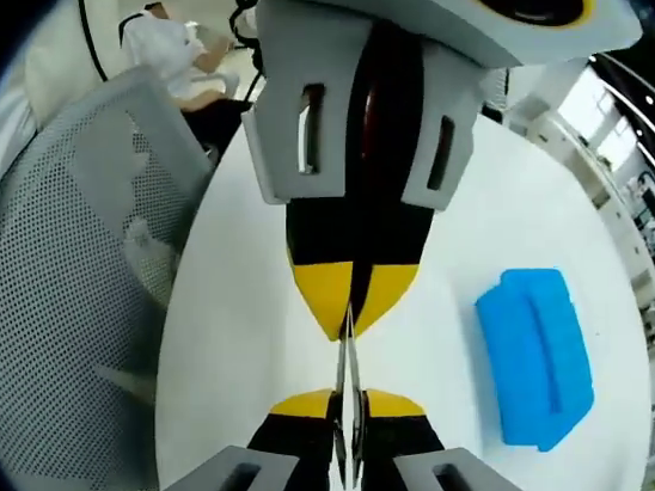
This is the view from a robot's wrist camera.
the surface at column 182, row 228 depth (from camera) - 0.224 meters.
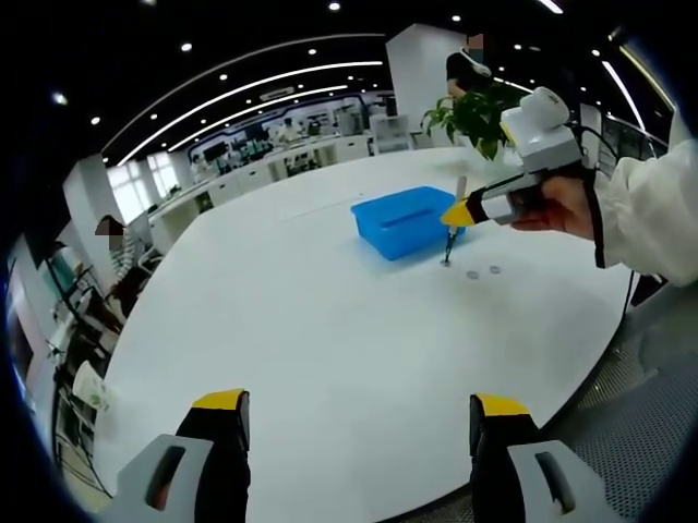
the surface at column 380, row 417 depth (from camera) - 0.166 meters.
